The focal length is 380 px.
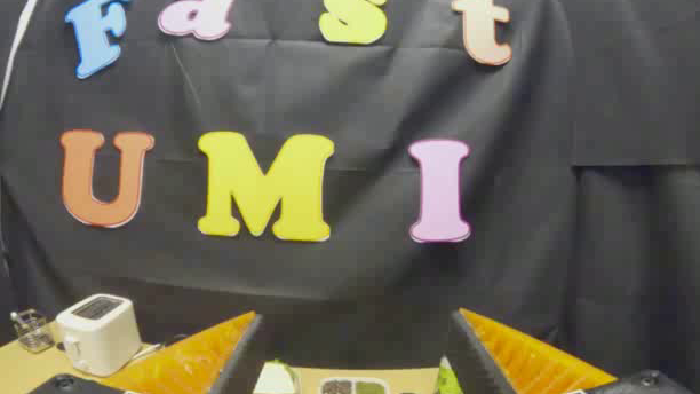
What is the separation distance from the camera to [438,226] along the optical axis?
0.98 meters

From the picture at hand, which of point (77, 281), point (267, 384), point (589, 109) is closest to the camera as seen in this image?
point (267, 384)

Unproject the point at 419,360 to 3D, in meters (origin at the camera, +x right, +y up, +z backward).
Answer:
(0.206, -0.558, -0.995)

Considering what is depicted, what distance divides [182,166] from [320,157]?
1.303 feet

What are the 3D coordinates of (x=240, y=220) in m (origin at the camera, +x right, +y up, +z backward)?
(-0.297, -0.075, -0.969)

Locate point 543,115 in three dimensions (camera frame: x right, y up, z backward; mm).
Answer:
(596, 277, -993)

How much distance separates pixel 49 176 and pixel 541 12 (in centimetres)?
166.4

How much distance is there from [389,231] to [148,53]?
938mm

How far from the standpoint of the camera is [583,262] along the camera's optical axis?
89.0 centimetres

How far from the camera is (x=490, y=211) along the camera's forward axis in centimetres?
100.1

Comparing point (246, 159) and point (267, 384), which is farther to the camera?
point (246, 159)

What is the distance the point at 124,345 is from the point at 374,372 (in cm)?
63.1

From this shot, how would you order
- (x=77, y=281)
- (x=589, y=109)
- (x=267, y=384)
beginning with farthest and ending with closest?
(x=589, y=109) → (x=77, y=281) → (x=267, y=384)

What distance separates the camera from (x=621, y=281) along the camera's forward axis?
0.74 meters

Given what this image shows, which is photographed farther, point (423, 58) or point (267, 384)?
point (423, 58)

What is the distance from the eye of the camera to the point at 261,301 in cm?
96.0

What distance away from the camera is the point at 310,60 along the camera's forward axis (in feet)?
3.21

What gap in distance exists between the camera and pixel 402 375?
822 millimetres

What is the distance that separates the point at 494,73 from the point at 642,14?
0.54m

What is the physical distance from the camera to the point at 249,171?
0.96 metres

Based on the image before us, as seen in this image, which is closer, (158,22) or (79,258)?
(79,258)

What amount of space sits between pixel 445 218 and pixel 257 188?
516 millimetres

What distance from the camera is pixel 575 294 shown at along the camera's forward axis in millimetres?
904
